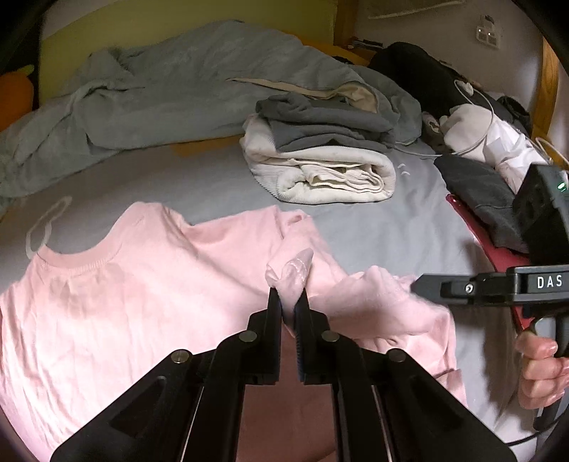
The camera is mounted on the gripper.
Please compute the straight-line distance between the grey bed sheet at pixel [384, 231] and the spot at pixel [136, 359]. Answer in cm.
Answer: 25.3 cm
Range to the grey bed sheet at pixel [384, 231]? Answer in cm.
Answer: 21.4 cm
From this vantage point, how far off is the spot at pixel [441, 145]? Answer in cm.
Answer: 38.6 cm
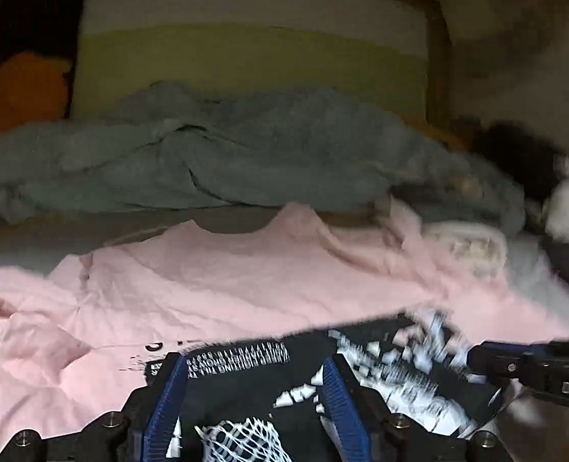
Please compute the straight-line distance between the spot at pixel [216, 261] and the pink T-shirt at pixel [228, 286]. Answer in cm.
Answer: 5.7 cm
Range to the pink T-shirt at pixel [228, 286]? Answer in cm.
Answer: 29.7 cm
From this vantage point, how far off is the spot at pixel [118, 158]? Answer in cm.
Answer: 59.9 cm
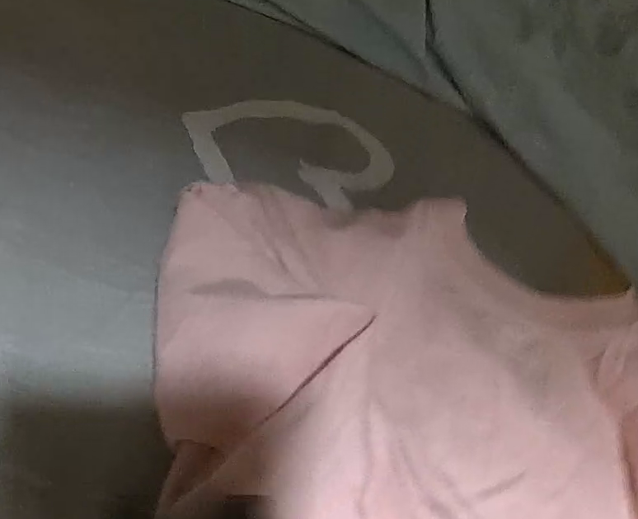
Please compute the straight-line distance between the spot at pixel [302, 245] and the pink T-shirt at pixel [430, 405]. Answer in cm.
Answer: 8.3 cm
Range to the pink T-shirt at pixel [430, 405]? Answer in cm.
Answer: 20.1 cm
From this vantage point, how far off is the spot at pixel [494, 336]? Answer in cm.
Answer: 24.6 cm
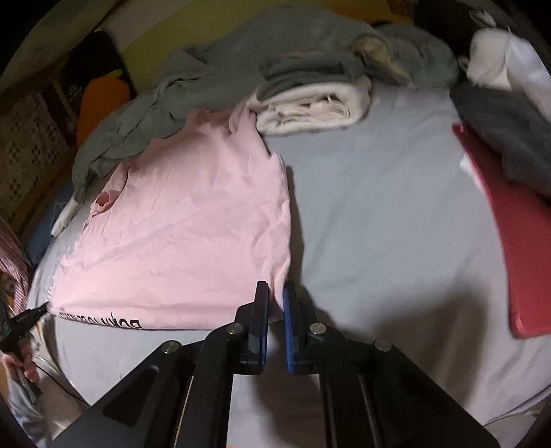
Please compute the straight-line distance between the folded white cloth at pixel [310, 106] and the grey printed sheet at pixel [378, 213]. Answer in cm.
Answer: 18.5 cm
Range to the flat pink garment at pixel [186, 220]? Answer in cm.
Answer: 20.3 cm
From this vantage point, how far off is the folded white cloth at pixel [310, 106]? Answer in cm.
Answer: 24.0 cm
